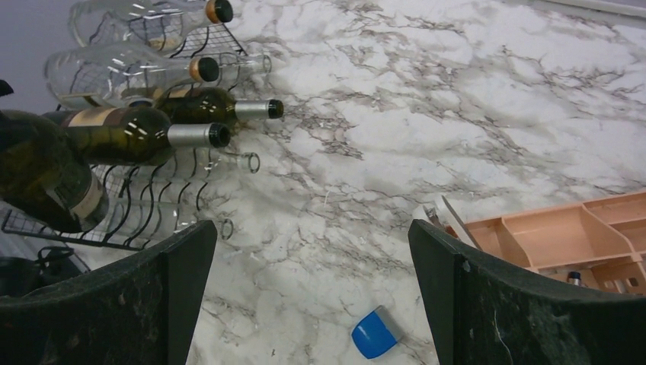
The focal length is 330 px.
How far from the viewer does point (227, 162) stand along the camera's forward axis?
21.34 inches

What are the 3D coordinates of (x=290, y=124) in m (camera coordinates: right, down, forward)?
(-0.055, -0.097, 0.533)

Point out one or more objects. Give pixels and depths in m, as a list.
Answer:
- orange-pink organizer (549, 236): 0.353 m
- wine rack (152, 199): 0.548 m

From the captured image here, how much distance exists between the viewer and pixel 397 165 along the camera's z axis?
0.460 meters

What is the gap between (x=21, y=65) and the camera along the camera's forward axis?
1.909 ft

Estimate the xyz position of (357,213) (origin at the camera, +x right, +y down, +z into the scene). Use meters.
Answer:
(0.045, 0.039, 0.452)

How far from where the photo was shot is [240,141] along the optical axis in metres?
0.551

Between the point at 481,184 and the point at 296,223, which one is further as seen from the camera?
the point at 296,223

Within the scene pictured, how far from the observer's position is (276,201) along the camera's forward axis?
0.493 metres

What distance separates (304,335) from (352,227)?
0.151 meters

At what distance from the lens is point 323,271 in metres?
0.439

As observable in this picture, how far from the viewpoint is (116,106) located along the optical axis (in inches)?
16.94

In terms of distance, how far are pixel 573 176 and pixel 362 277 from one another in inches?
11.18

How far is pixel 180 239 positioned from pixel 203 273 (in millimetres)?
25

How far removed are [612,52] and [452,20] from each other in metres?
0.214

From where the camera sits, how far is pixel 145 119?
390 mm

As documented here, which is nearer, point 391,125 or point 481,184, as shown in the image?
point 481,184

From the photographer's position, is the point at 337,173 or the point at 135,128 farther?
the point at 337,173
